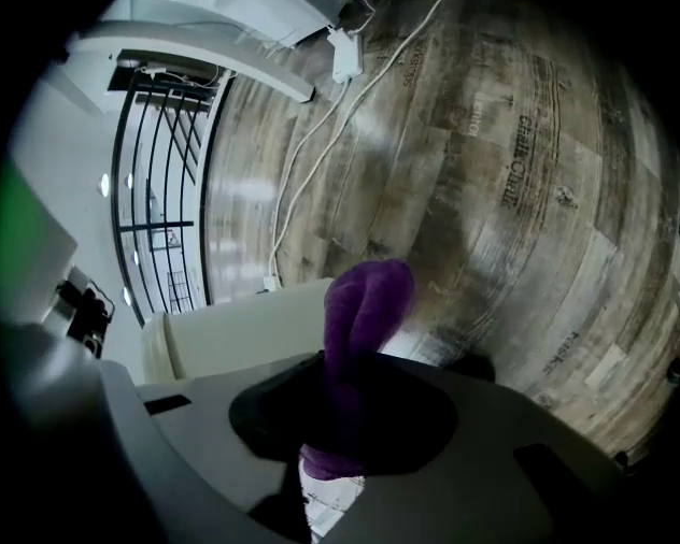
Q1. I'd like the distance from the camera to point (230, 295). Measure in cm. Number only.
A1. 109.3

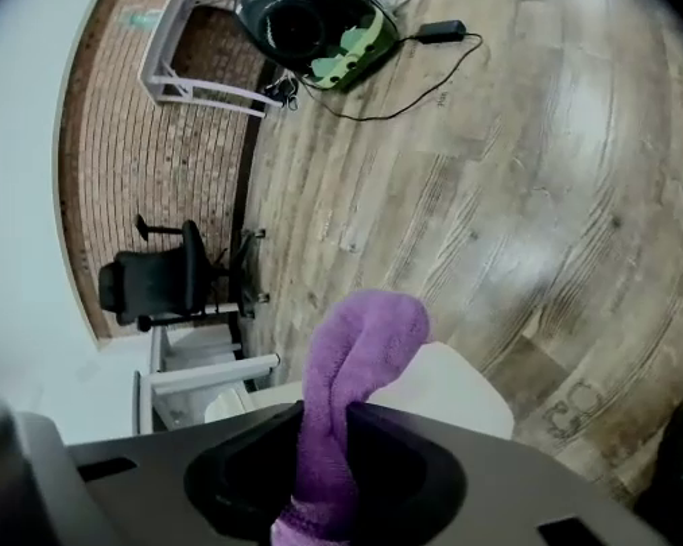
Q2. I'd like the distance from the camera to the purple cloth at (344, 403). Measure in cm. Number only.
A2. 9.1

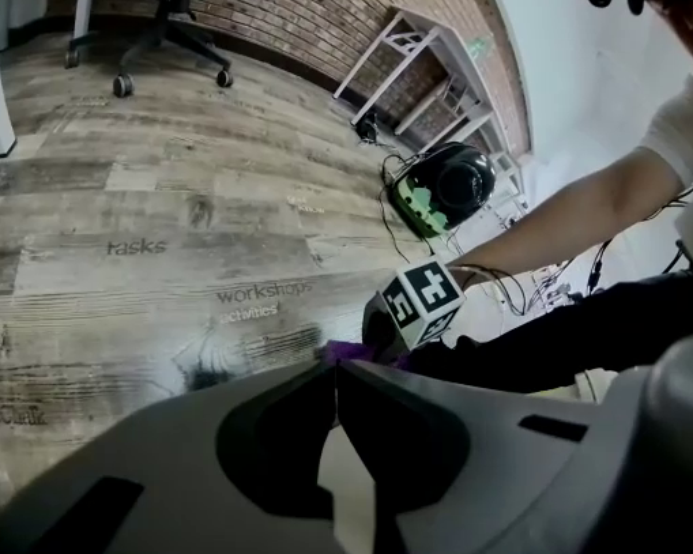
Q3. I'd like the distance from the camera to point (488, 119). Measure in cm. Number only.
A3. 111.1

